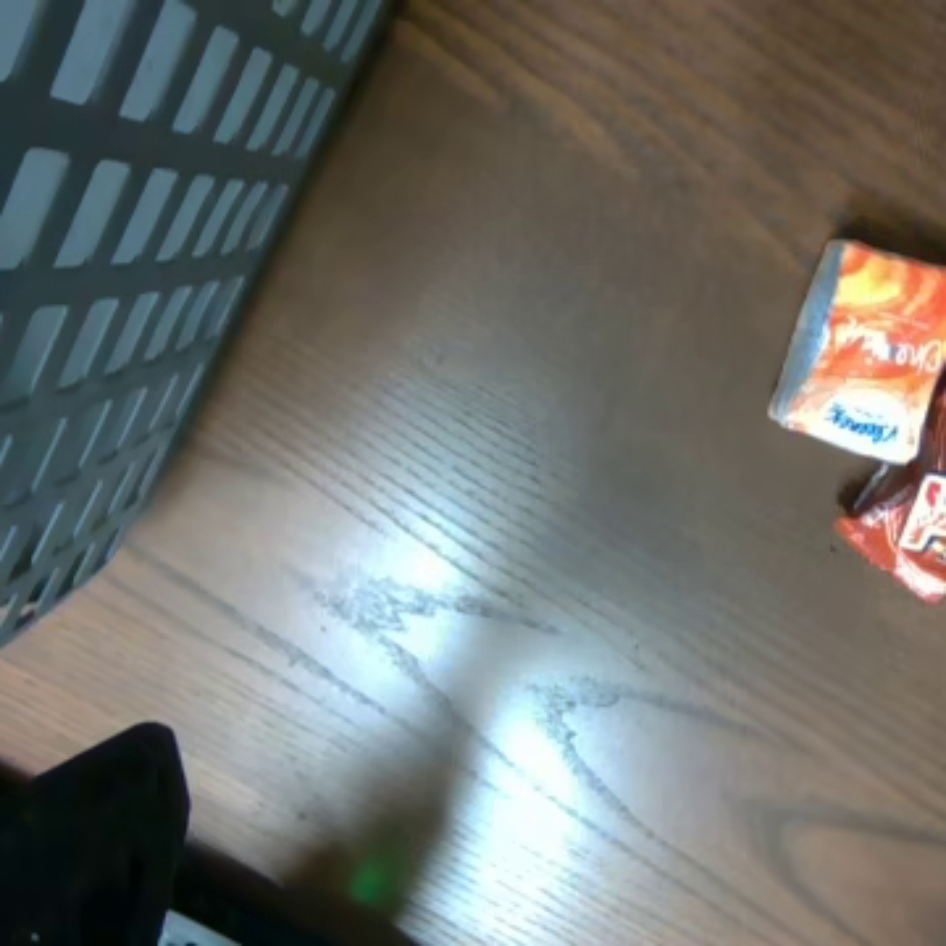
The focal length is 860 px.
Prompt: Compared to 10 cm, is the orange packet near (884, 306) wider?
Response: Nope

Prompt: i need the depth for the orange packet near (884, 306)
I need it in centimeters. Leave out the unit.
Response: 30.9

